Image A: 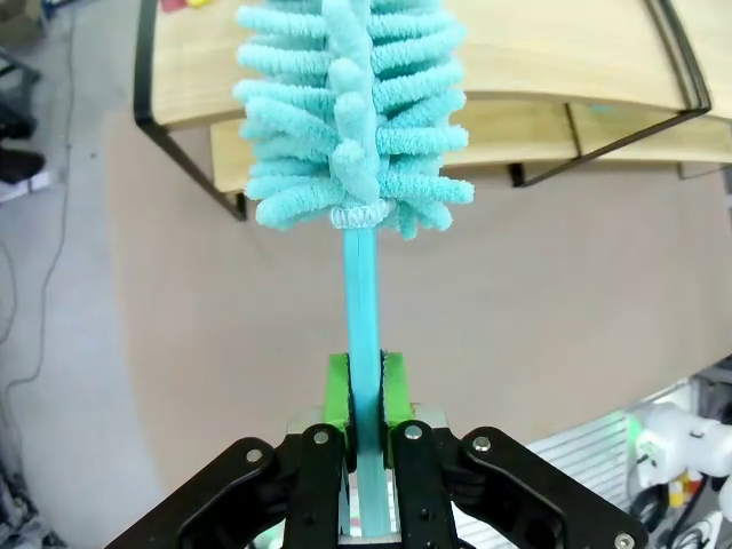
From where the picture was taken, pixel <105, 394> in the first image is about 1198 millimetres away.
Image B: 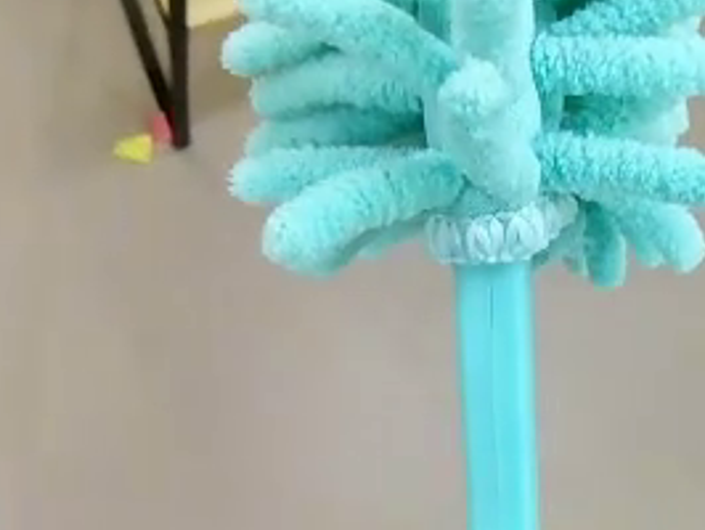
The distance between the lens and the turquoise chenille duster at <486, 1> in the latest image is 98 millimetres.
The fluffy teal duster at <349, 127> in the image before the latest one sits 100 millimetres from the camera.
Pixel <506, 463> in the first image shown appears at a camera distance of 94 millimetres.
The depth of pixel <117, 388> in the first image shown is 1210 millimetres.
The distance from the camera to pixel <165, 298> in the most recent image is 621 millimetres.
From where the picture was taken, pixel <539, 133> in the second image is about 111 millimetres away.
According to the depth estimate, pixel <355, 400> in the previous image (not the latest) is 129 millimetres from the camera.
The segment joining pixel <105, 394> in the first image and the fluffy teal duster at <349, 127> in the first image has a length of 1481 millimetres.
